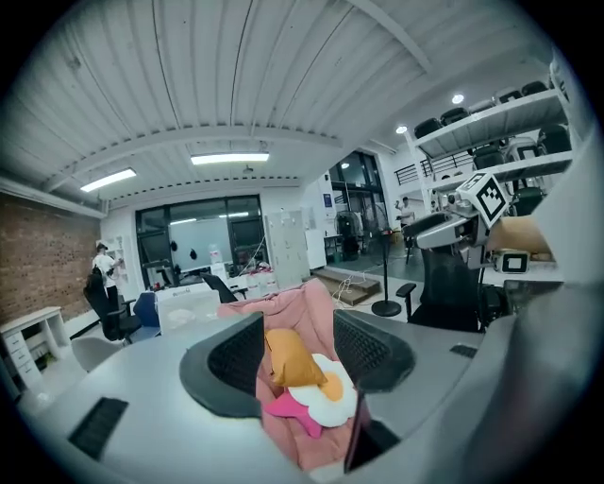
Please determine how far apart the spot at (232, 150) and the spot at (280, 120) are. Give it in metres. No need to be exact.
1.0 m

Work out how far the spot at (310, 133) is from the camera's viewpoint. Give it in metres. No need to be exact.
2.0 m

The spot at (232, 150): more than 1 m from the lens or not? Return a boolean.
true

